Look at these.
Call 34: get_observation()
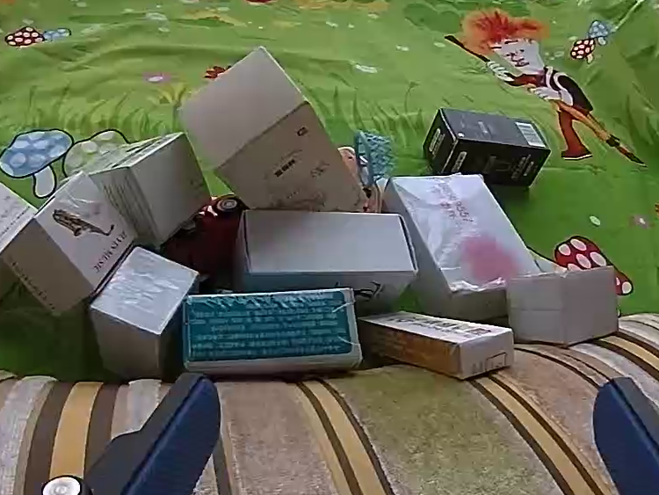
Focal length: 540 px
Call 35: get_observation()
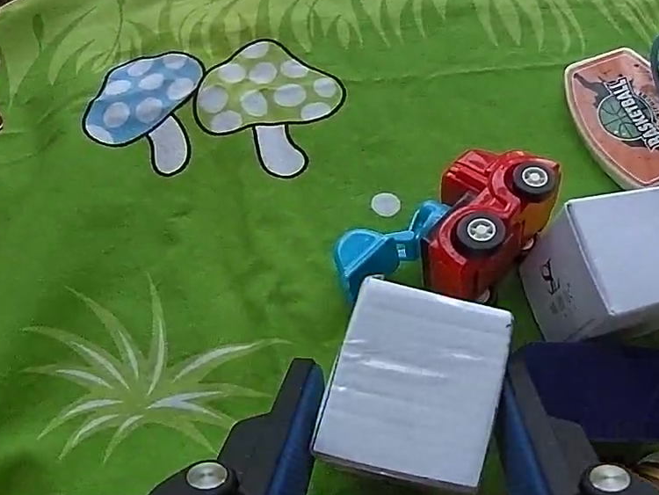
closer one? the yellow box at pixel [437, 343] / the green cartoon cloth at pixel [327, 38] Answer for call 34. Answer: the yellow box
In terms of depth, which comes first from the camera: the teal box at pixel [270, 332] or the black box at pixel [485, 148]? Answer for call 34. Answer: the teal box
